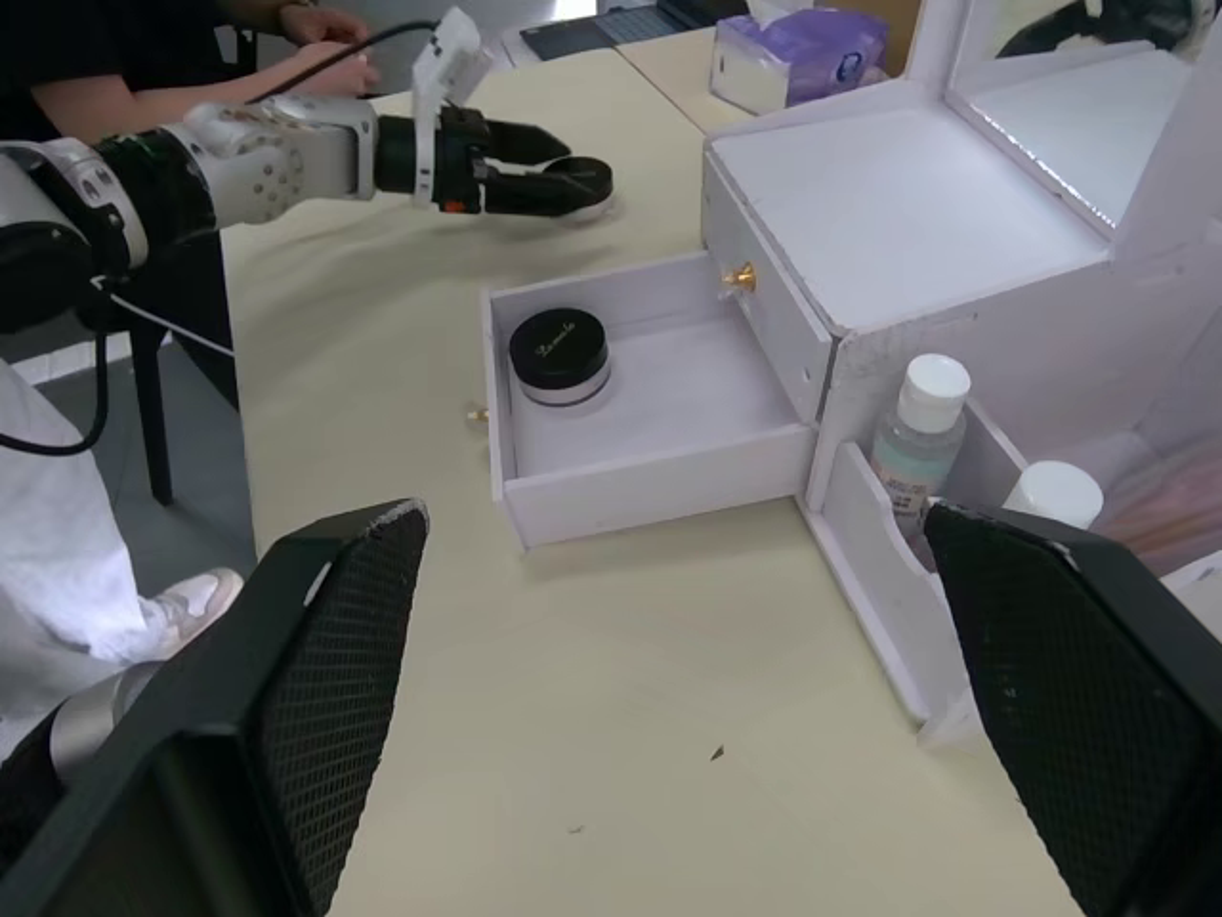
Can I get the width of the compact at (558, 348)?
=> about 0.048 m
Does the white cap at (936, 390) measure less than 0.01 m from side to side? Return a boolean.
=> false
Which is closest to the camera between the gold knob at (739, 277) and the white cap at (936, 390)?
=> the white cap
Guess how far the compact at (558, 348) is from the lens.
=> about 0.396 m
